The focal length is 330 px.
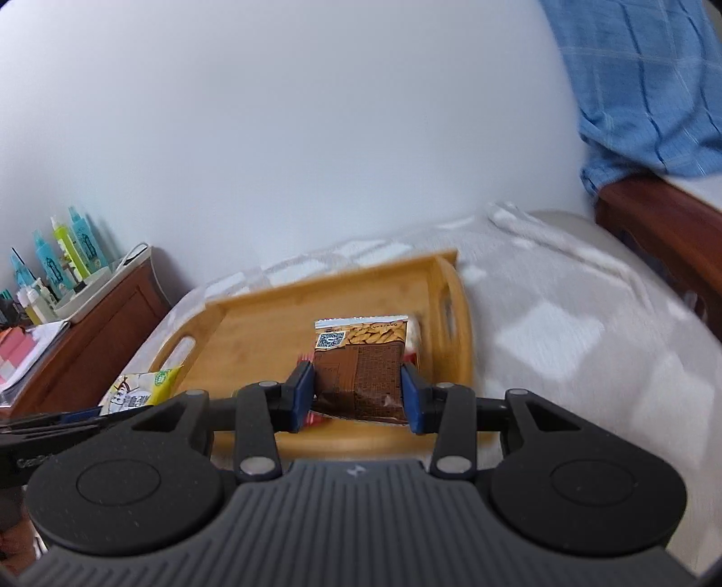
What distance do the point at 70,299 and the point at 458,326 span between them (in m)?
0.74

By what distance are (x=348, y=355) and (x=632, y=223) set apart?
0.49 m

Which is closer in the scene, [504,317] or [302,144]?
[504,317]

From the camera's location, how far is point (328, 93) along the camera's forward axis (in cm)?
51.5

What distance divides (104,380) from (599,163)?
3.223ft

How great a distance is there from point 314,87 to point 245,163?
0.20 meters

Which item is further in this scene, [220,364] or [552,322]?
[220,364]

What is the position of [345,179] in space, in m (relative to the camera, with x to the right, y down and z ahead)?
(-0.021, -0.197, 0.598)

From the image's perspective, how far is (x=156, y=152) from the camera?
1.941ft

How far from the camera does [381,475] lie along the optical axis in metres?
0.05

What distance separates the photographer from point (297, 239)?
0.67m

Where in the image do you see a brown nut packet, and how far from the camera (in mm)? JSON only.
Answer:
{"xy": [359, 366], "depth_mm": 144}

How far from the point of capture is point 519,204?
0.58 meters

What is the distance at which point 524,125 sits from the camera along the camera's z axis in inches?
19.56

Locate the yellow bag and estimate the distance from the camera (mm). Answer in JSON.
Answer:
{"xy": [140, 389], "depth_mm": 200}

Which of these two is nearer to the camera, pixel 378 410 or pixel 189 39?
pixel 378 410

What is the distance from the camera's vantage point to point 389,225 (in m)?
0.64

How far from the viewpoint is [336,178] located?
59.7 cm

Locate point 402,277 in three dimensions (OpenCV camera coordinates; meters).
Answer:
(0.055, -0.013, 0.414)
